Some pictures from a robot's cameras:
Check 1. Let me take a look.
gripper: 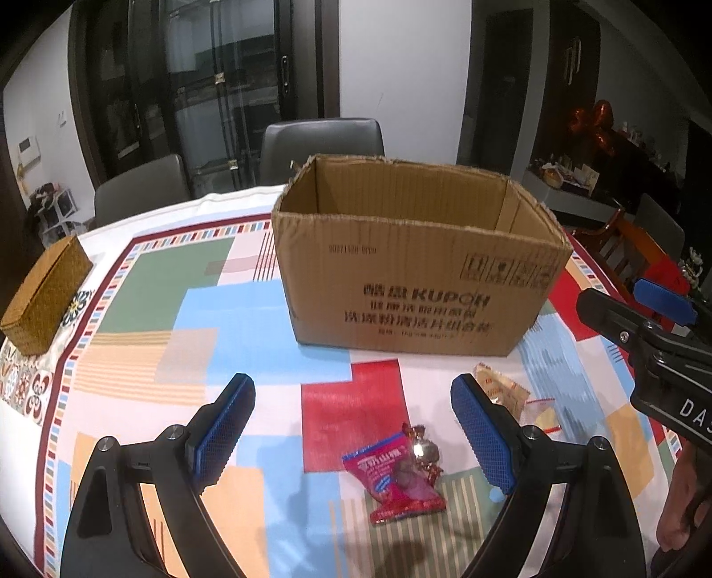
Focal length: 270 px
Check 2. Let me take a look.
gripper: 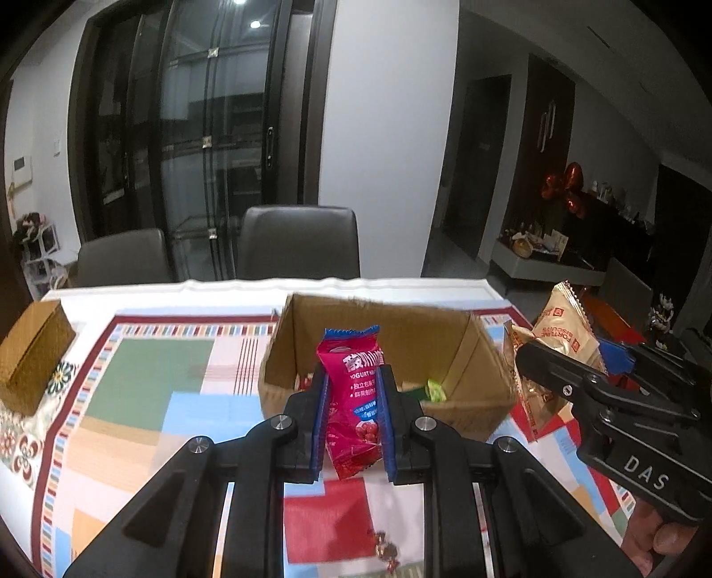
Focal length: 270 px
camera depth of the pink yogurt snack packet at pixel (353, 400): 11.3 cm
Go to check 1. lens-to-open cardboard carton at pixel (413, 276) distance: 19.6 cm
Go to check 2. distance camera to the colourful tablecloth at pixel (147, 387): 33.4 cm
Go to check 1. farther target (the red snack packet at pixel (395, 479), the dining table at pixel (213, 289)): The dining table
